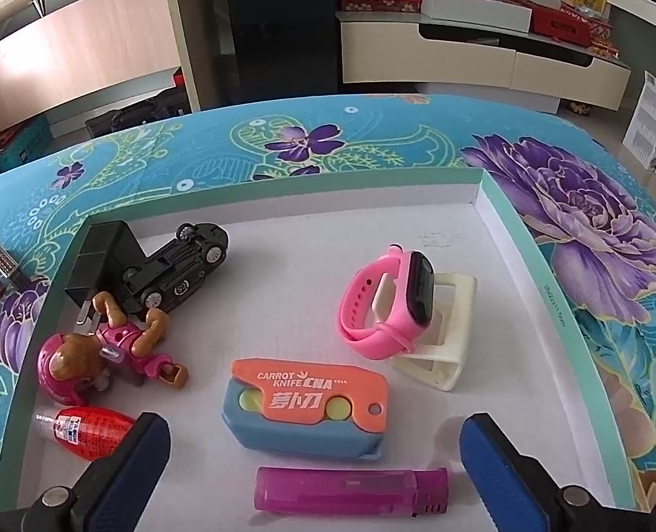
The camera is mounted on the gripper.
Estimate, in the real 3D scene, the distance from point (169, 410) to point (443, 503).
136 mm
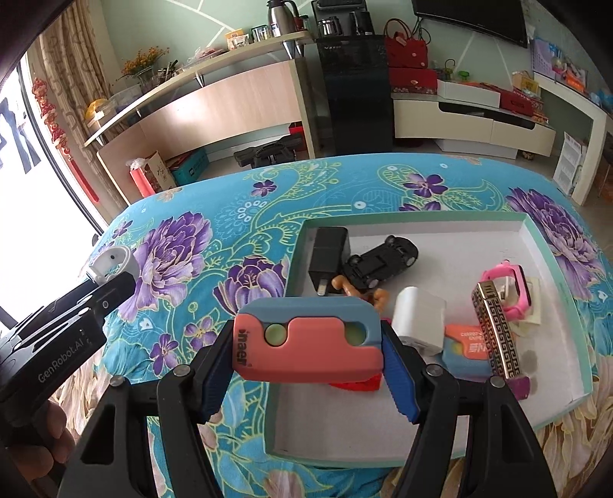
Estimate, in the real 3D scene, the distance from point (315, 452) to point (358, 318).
122 mm
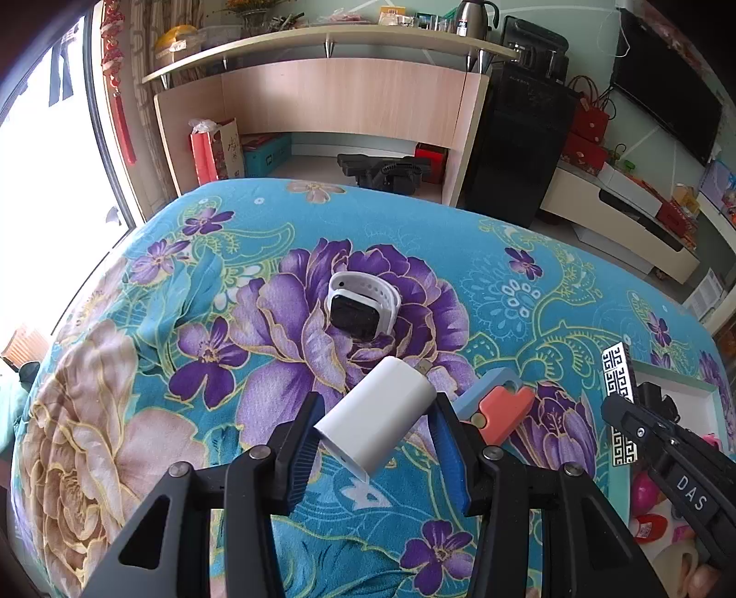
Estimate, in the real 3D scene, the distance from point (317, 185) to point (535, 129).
998 mm
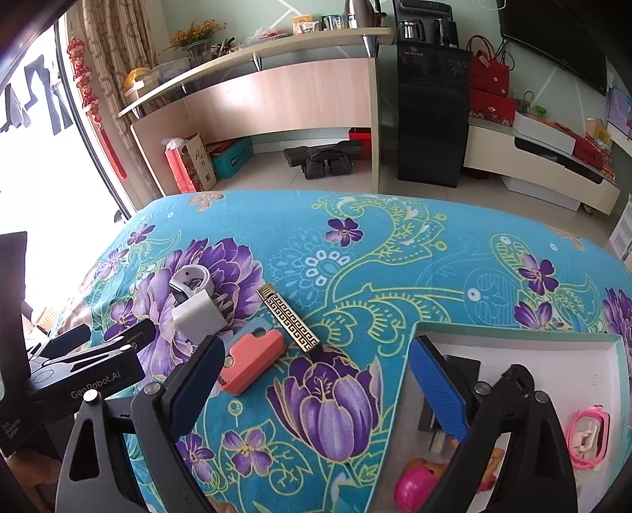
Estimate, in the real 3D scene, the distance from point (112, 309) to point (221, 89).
1420 mm
